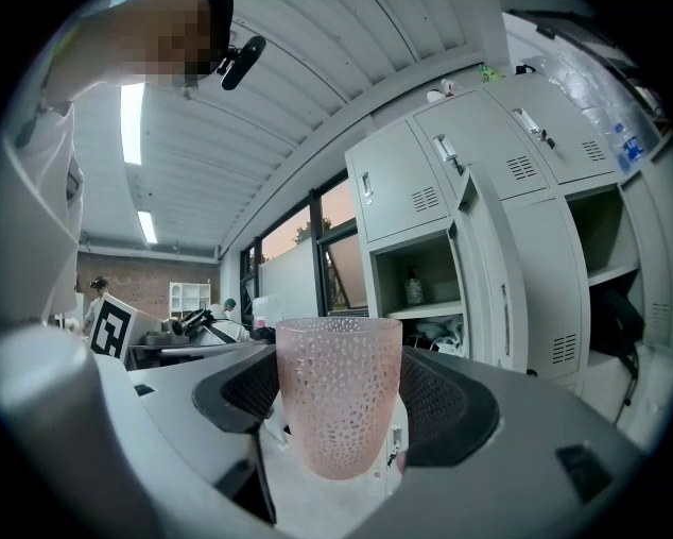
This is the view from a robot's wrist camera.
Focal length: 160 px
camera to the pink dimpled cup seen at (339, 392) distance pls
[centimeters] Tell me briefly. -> The distance between the lens and the pink dimpled cup seen at (339, 392) is 6.1cm.
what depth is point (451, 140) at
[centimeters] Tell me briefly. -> The z-distance from the camera to point (451, 140) is 33.9cm.
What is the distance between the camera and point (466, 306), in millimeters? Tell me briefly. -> Looking through the camera, point (466, 306) is about 317mm away.
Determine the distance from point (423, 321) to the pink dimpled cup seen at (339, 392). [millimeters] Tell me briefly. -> Point (423, 321) and the pink dimpled cup seen at (339, 392) are 657mm apart.
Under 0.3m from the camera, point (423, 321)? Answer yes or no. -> no
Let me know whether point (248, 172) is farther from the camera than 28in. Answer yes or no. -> yes
